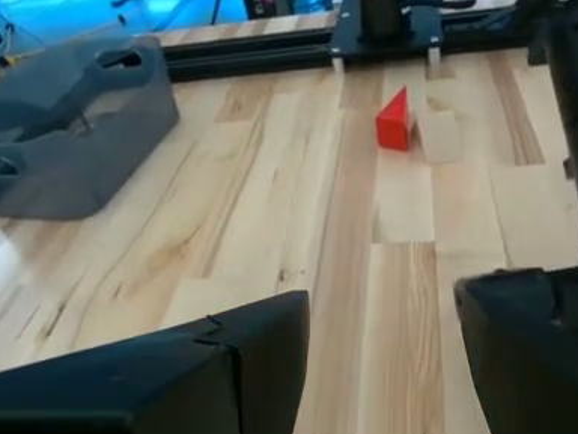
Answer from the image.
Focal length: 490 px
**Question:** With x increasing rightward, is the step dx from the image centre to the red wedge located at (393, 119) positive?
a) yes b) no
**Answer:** a

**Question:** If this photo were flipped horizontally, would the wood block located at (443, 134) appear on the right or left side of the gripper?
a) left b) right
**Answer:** a

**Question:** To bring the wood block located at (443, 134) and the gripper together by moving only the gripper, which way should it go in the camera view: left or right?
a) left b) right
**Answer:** b

